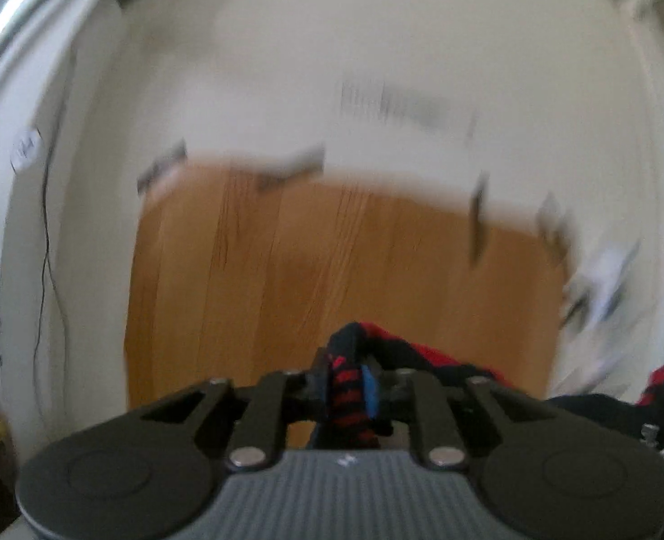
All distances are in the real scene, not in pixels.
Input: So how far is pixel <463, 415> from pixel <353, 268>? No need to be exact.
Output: 432 mm
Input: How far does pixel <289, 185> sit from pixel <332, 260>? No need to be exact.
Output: 137 mm
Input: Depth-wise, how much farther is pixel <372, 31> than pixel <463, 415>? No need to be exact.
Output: 453 mm
